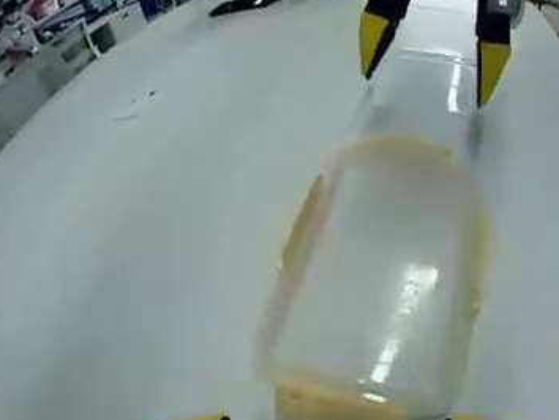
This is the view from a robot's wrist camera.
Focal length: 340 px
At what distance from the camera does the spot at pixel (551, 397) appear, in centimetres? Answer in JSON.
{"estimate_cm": 10.7}
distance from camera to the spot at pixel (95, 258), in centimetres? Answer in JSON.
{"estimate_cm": 25.4}
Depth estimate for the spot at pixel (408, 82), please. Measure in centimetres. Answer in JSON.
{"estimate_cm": 31.6}
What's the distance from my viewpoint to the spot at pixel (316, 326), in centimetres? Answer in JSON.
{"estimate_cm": 17.1}
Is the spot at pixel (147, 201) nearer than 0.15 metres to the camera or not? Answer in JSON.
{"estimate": false}
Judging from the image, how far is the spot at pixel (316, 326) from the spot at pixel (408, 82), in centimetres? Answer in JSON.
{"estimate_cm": 27.1}
